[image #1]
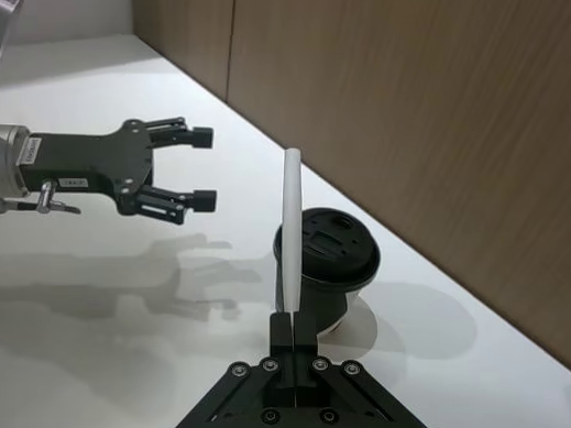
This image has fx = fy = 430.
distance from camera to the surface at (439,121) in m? 0.441 m
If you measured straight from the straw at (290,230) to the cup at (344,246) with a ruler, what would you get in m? 0.167 m
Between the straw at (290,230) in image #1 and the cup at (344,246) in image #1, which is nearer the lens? the straw
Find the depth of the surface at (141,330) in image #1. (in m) 0.386 m
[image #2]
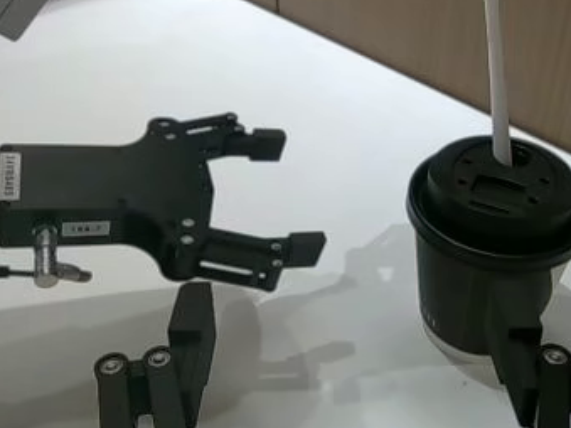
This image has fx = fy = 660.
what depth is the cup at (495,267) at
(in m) 0.312 m
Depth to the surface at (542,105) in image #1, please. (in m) 0.368 m
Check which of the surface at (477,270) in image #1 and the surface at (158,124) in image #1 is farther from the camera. the surface at (477,270) in image #1
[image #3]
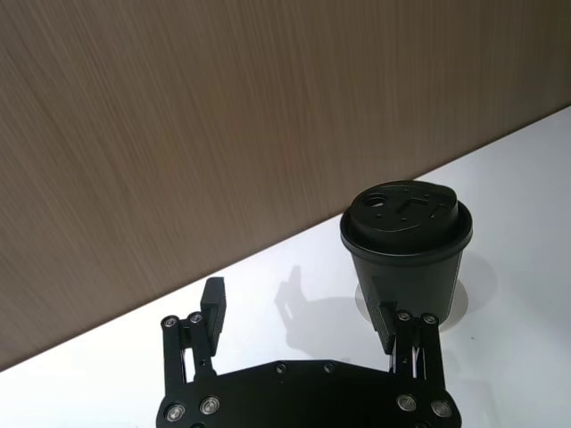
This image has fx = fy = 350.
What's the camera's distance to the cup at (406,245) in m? 0.219 m
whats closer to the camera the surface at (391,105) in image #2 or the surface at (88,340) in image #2 the surface at (88,340) in image #2
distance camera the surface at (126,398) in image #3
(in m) 0.285 m
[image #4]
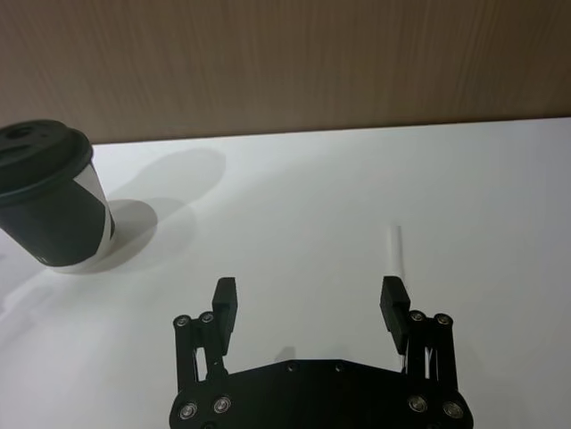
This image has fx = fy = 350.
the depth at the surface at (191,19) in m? 0.351 m
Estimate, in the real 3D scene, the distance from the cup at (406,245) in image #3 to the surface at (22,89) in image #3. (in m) 0.305 m
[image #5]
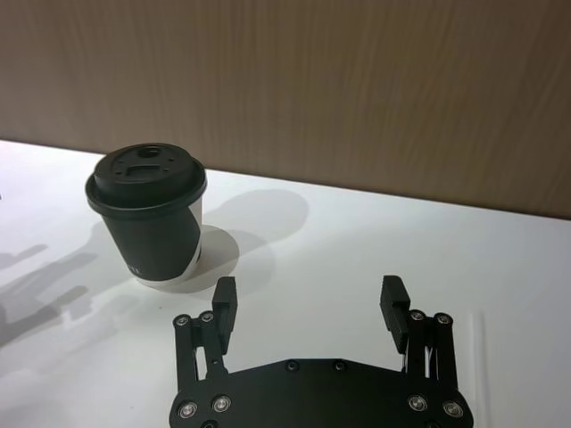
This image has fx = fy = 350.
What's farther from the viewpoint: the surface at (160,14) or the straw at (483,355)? the surface at (160,14)
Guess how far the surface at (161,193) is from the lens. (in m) 0.253 m
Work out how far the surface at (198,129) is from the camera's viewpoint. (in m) 0.452 m
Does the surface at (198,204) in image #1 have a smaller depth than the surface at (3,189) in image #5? yes
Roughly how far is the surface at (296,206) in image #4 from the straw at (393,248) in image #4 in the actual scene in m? 0.105 m
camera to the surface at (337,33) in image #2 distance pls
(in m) 0.657 m
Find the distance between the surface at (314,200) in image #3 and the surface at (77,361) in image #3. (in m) 0.300 m
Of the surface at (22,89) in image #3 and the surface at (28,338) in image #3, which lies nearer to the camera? the surface at (22,89) in image #3
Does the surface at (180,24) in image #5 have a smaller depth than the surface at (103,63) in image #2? yes
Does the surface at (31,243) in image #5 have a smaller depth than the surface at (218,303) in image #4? no
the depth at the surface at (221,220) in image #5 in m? 0.399 m
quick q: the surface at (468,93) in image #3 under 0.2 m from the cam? no
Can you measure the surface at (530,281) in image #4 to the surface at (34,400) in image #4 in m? 0.377 m
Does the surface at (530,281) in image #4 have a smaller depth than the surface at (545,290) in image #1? yes
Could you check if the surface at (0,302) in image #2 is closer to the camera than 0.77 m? yes
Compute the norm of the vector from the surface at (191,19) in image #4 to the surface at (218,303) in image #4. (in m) 0.315 m
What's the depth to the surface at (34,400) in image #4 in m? 0.232 m
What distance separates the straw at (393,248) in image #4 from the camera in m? 0.316 m
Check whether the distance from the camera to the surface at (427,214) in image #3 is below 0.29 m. yes
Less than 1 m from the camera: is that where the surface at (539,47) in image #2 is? yes
